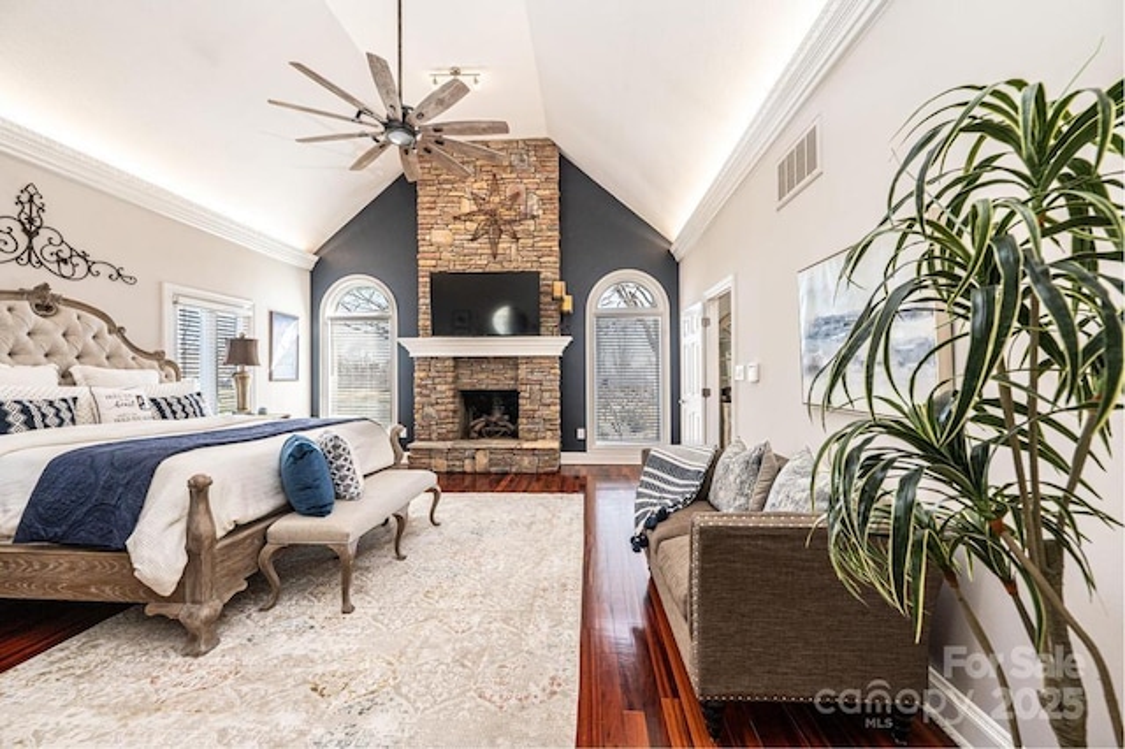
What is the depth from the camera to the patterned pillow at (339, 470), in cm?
307.0
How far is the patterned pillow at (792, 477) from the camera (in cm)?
211.9
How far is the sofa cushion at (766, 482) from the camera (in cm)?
247.3
